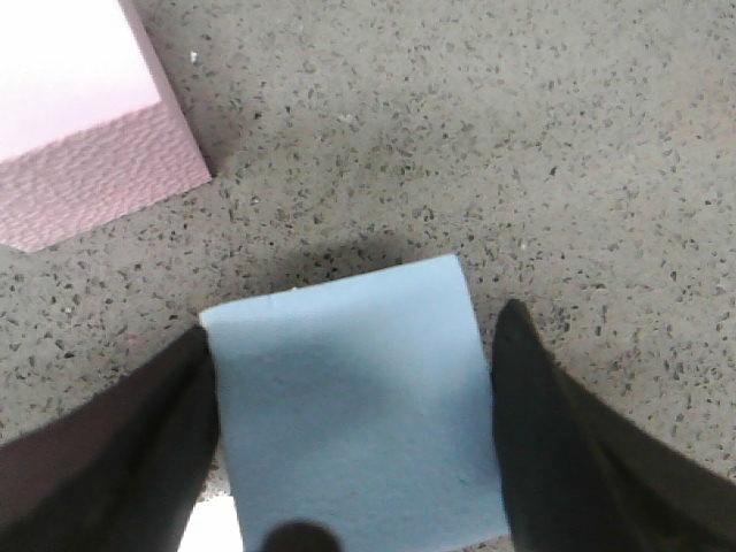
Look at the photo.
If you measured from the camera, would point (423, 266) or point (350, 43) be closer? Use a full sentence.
When point (423, 266) and point (350, 43) are compared by distance to the camera, the closer is point (423, 266).
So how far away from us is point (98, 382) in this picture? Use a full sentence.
Relative to the camera, point (98, 382) sits at a depth of 17.0 cm.
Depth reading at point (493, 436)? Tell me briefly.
Point (493, 436) has a depth from the camera of 11.3 cm.
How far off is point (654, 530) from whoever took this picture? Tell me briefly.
The distance from the camera to point (654, 530) is 6.6 cm.
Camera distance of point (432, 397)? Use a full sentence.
Relative to the camera, point (432, 397) sits at a depth of 11.5 cm.
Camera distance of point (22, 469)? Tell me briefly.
Point (22, 469) is at a depth of 6.6 cm.
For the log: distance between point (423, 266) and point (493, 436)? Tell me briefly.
The straight-line distance between point (423, 266) and point (493, 436) is 3.8 cm.
